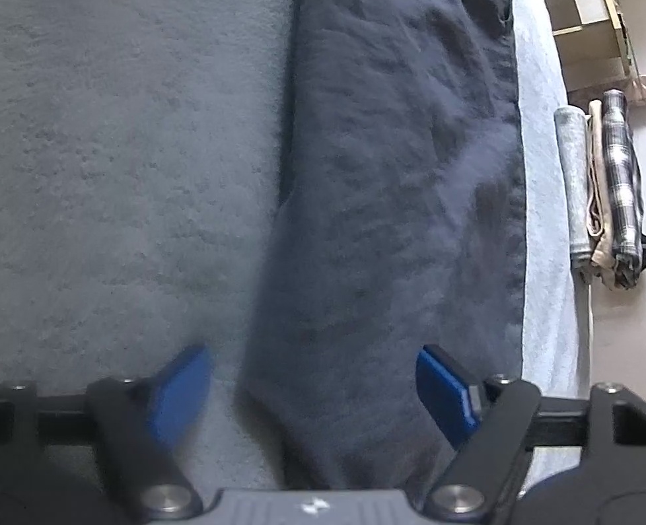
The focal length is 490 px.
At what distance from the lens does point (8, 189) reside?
0.340 feet

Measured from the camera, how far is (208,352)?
0.15 meters

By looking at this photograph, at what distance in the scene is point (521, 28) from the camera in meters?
0.56

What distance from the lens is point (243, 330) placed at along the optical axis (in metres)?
0.16

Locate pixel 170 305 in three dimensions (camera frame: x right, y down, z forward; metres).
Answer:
(-0.044, 0.013, 0.142)

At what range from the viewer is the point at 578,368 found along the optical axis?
2.242ft

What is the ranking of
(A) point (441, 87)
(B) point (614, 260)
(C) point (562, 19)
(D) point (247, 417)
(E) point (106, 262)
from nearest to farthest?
(E) point (106, 262), (D) point (247, 417), (A) point (441, 87), (B) point (614, 260), (C) point (562, 19)

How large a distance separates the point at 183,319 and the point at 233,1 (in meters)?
0.12

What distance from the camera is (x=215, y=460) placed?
152 mm

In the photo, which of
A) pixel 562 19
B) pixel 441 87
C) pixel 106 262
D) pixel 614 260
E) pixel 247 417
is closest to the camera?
pixel 106 262

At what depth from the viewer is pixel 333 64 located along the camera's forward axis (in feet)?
0.63

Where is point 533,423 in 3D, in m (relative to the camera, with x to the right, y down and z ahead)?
(0.041, 0.032, 0.089)

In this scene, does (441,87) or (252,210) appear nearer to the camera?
(252,210)

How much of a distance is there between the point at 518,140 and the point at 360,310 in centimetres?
23.8

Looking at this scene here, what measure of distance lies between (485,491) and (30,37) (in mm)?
142

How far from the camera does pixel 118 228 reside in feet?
0.42

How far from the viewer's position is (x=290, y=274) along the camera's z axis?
0.557 ft

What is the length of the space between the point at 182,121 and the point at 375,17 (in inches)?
4.82

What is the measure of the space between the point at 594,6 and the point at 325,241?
5.375ft

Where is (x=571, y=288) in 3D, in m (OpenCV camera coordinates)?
(0.326, 0.036, 0.602)

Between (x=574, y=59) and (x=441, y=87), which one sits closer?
(x=441, y=87)

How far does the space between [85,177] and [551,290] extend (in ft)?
1.66
